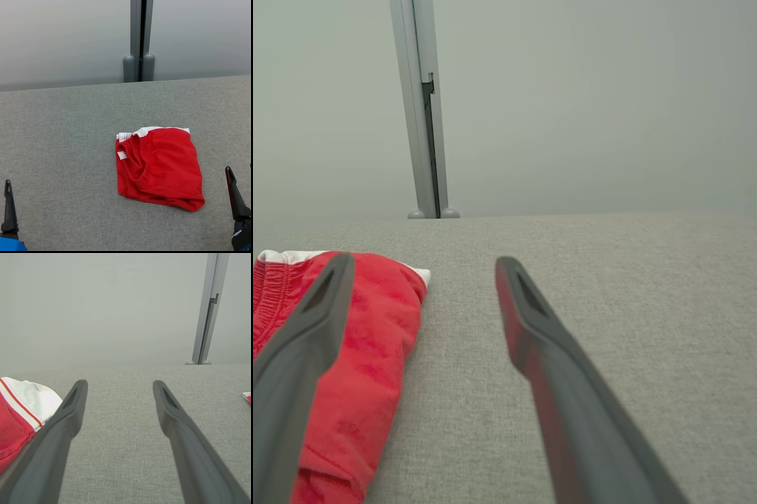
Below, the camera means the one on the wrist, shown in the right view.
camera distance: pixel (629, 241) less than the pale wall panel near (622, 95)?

yes

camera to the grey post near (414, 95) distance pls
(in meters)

0.61 m

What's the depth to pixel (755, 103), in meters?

0.65 m

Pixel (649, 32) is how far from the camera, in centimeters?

59 cm

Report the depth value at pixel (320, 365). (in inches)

3 in

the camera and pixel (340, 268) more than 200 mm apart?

no

